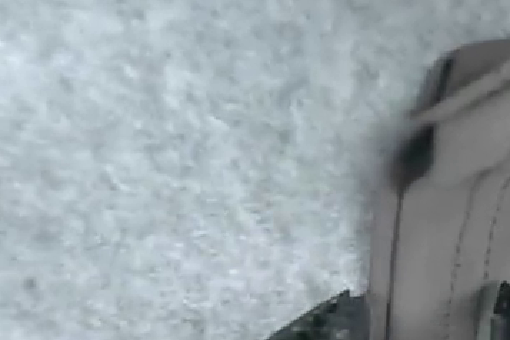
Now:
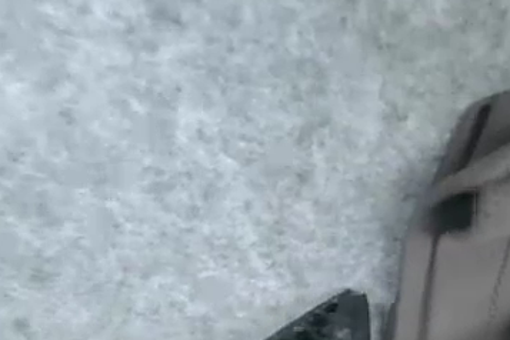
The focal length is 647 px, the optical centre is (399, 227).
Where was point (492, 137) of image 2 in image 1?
[453, 87]
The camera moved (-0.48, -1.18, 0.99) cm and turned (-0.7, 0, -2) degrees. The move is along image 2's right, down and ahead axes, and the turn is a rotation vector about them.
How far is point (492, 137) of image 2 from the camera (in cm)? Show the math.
Same point in image 1: (453, 87)
Lens distortion: small
With the camera's turn undone = (453, 87) rotated by (0.7, 0, 2) degrees = (458, 81)
Shift in y = 81 - 137 = -56 px
Pixels from centre = 81 - 227 = -146 px
Depth = (focal length * move down - pixels from centre * move ahead) / shift = (647 * (-1.18) - (-146) * 0.99) / (-56) = (-763.46 - (-144.54)) / (-56) = -618.92 / (-56) = 11.1 cm
